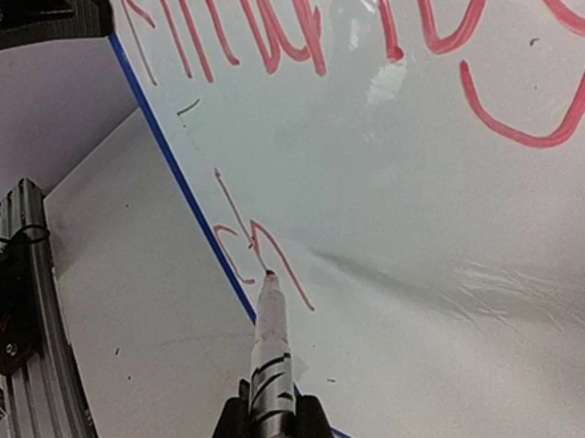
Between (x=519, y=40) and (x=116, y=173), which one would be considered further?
(x=116, y=173)

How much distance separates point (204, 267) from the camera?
15.03 inches

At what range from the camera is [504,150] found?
83 mm

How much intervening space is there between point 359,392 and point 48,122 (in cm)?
55.4

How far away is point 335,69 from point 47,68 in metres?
0.56

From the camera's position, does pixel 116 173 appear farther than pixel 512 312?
Yes

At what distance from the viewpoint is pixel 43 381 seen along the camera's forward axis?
382 mm

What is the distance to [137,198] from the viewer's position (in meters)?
0.48

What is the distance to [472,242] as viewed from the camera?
0.337ft

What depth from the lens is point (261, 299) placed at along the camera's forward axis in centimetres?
13.1

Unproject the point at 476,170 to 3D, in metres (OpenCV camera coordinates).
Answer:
(0.039, -0.010, 0.090)

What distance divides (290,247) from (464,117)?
0.281ft

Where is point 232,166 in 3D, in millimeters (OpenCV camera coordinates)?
(-20, -17, 150)

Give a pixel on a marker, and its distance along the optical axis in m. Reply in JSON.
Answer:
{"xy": [273, 368], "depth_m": 0.106}

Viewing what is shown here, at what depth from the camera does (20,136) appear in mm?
547

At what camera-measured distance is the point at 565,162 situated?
0.07 m

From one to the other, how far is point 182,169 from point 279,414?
0.363ft

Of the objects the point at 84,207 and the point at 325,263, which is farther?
the point at 84,207
